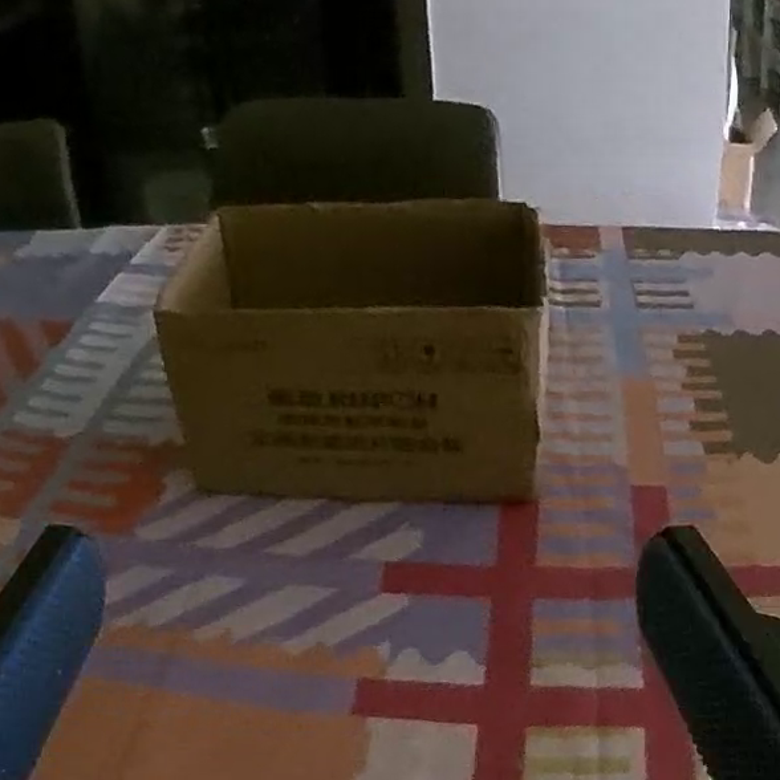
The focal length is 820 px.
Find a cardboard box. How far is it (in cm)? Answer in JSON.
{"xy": [346, 348], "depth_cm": 46.2}
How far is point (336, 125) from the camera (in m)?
0.979
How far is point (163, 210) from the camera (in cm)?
197.9
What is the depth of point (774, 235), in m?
0.813
